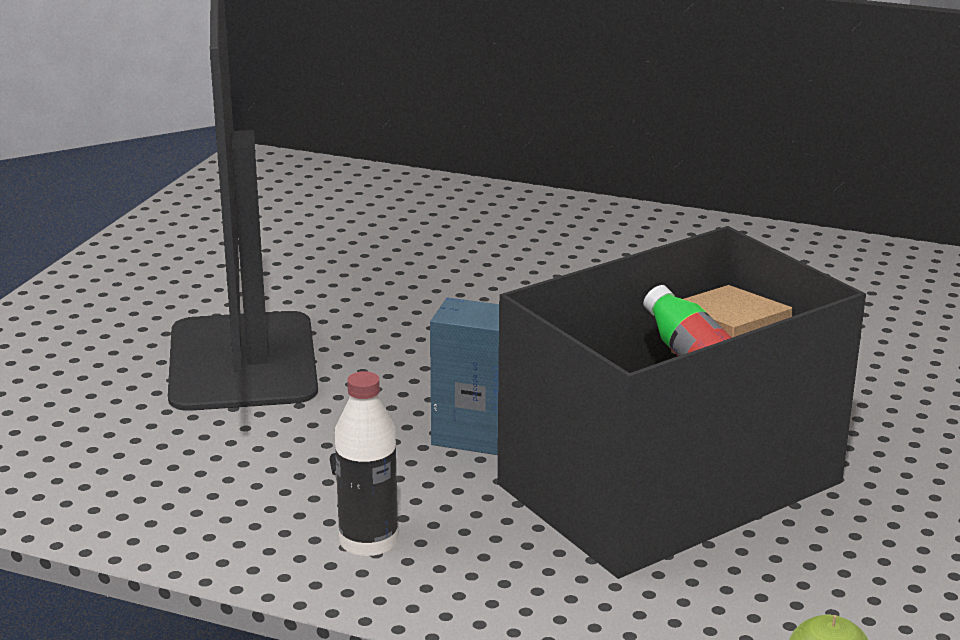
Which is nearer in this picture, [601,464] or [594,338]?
[601,464]

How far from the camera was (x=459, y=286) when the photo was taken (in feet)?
6.83

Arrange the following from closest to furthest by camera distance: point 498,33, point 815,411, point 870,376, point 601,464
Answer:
1. point 601,464
2. point 815,411
3. point 870,376
4. point 498,33

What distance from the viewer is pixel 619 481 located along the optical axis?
146.9 centimetres

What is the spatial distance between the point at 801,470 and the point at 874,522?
88 millimetres

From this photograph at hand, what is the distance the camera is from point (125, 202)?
13.171 ft

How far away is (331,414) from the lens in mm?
1786

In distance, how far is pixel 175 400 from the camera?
5.880 feet

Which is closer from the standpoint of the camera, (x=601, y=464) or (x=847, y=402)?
(x=601, y=464)

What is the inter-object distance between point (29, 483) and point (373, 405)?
1.362ft

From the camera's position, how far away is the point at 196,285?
2.08m

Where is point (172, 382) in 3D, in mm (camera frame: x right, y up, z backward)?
(-353, -72, -1829)

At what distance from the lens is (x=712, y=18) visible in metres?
2.19

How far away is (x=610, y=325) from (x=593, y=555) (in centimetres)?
25.4

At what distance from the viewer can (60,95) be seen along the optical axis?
4.27 m

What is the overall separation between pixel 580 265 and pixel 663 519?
0.68m

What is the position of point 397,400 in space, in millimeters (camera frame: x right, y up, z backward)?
(-94, -92, -1814)
